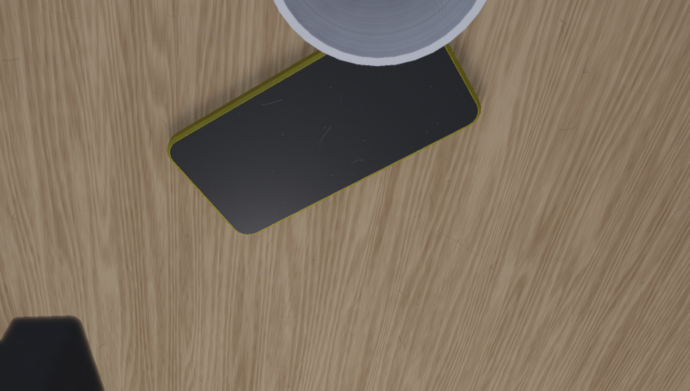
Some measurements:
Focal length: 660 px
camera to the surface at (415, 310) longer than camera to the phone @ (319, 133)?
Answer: Yes.
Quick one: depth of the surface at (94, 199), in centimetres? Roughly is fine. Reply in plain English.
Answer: The distance between the lens and the surface at (94, 199) is 39 centimetres.
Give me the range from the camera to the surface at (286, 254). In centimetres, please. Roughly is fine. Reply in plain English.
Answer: The depth of the surface at (286, 254) is 41 centimetres.
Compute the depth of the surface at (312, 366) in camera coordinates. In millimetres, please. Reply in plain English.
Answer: Seen from the camera, the surface at (312, 366) lies at a depth of 476 millimetres.
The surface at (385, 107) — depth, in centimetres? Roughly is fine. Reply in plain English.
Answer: The distance between the lens and the surface at (385, 107) is 35 centimetres.
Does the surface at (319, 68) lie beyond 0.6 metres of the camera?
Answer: No.
